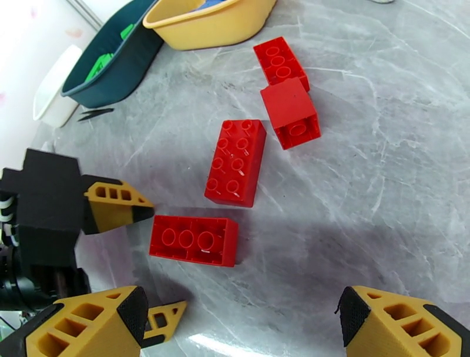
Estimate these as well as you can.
Moving the red lego at [279, 63] toward the red smooth-sided plastic brick at [204, 241]: is that a move to the left or to the right in this view?

Left

Is the red smooth-sided plastic brick at [204, 241] too wide to fit in a gripper that opens to 1.3cm?

Yes

Considering only the image's vertical axis, to reach the red smooth-sided plastic brick at [204, 241], which way does the yellow tray at [229, 23] need to move?

Down

Regarding the picture, is the red lego at [279, 63] down or up from the red smooth-sided plastic brick at [204, 241]?

Up

